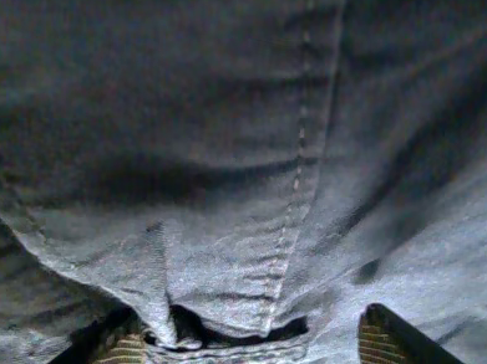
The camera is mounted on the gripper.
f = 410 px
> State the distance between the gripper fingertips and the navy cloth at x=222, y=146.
4.6 cm.
